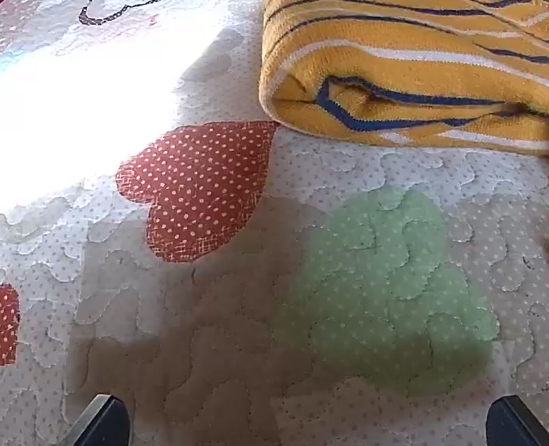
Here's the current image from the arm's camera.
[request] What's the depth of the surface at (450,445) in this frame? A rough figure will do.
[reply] about 5 in
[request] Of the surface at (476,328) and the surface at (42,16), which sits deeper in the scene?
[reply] the surface at (42,16)
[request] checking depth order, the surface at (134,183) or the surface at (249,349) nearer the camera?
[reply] the surface at (249,349)
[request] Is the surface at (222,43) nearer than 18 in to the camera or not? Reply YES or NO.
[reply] YES
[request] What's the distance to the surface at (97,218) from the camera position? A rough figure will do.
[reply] about 8 in
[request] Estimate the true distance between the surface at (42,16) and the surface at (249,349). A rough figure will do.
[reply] about 18 in
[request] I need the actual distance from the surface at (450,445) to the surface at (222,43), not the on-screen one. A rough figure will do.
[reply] about 12 in
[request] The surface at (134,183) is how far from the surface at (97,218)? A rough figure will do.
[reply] about 1 in
